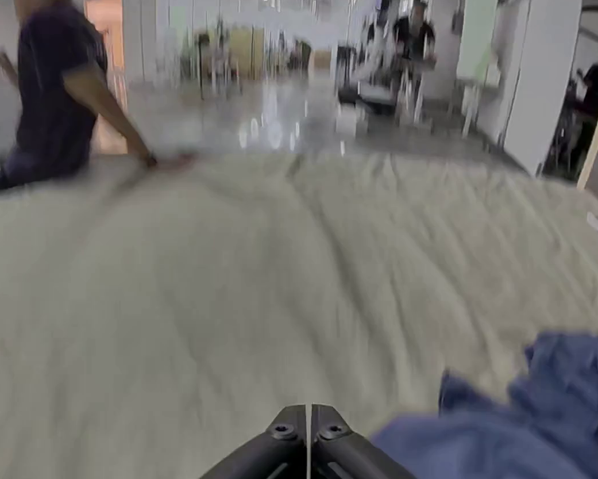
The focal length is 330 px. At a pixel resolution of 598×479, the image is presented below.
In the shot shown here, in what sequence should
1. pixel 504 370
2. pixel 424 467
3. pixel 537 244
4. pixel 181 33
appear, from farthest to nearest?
pixel 181 33
pixel 537 244
pixel 504 370
pixel 424 467

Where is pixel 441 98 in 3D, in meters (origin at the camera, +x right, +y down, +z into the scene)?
(2.231, -2.283, 4.594)

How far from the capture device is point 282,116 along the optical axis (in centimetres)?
361.3

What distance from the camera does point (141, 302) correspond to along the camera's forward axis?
0.35m

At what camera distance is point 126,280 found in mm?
388

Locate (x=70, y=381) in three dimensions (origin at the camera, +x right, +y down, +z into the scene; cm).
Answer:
(-22.8, 13.5, 25.2)

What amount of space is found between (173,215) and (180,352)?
0.974ft

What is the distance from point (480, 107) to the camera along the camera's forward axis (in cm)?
356.7

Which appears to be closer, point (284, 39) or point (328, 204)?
point (328, 204)

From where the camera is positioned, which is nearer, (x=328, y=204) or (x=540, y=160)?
(x=328, y=204)

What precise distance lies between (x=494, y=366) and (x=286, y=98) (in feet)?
16.21

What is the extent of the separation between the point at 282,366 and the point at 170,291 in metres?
0.17

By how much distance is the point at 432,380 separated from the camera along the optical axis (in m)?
0.28

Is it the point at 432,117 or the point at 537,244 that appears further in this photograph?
the point at 432,117

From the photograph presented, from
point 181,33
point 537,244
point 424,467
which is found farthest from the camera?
point 181,33

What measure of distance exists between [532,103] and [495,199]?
2.64 metres

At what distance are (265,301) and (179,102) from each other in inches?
193.66

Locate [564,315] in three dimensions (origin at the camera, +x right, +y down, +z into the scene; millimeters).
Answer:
(381, 102, 358)

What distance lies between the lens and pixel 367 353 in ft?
1.01

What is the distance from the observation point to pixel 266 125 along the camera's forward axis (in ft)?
10.70

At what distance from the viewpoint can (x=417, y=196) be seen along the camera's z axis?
2.132 feet

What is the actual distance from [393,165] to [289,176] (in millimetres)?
290

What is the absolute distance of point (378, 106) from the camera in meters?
3.61
